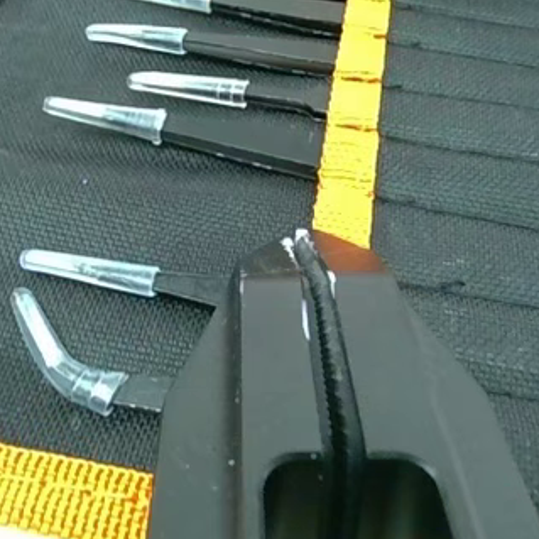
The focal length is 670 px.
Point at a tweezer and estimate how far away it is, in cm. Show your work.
Location: (310, 56)
Opposite edges: (86, 37), (335, 58)
Span in the image = sqrt((335 - 86)^2 + (58 - 37)^2) = 250 px
Real span: about 5.8 cm
Depth = focal length * real span / span in the image = 670 * 5.8 / 250 = 15.5 cm
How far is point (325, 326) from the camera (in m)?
0.070
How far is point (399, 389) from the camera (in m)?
0.062
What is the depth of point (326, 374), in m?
0.065
